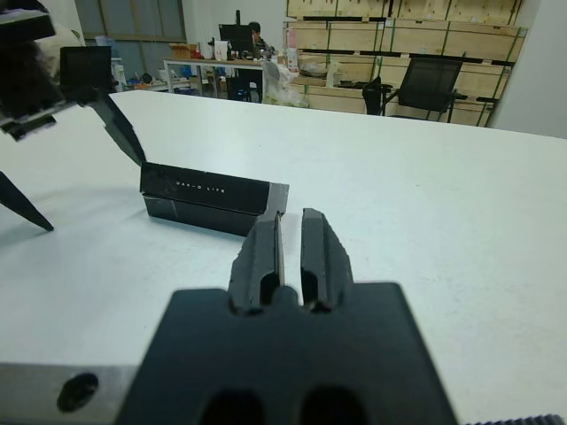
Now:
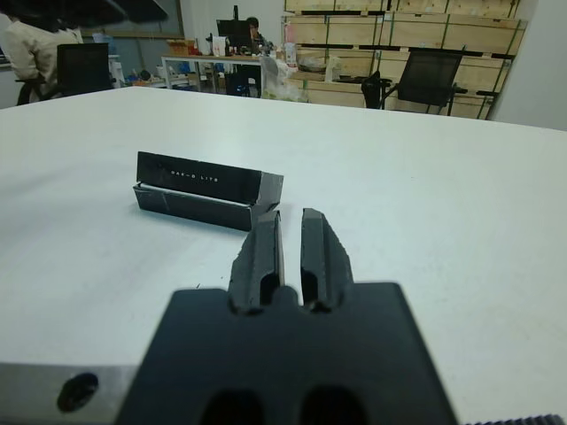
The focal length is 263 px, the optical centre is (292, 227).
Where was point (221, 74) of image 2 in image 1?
[223, 78]
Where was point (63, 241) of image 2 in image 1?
[73, 247]
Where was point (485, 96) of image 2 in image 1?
[485, 103]
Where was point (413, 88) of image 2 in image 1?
[413, 94]
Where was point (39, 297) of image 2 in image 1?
[51, 305]
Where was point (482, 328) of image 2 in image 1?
[487, 337]
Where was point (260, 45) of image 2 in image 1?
[261, 50]
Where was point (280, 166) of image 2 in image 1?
[283, 173]
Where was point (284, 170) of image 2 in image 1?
[288, 178]
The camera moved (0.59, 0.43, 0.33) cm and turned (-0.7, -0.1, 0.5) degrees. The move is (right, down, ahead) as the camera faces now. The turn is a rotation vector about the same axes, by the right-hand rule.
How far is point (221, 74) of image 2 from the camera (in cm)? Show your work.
Match in image 1: (223, 78)
Lens distortion: small
With the camera's turn undone = (223, 78) rotated by (0.7, 0.1, -0.5) degrees = (222, 74)
Shift in x = 222 - 221 = 1 px, too small to triangulate
Depth ~ 331.2 cm
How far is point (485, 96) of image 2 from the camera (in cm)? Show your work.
Match in image 1: (485, 103)
Lens distortion: small
With the camera's turn undone = (485, 103) rotated by (0.7, 0.1, -0.5) degrees = (486, 97)
Shift in x = 486 - 485 = 1 px, too small to triangulate
Depth ~ 213.7 cm
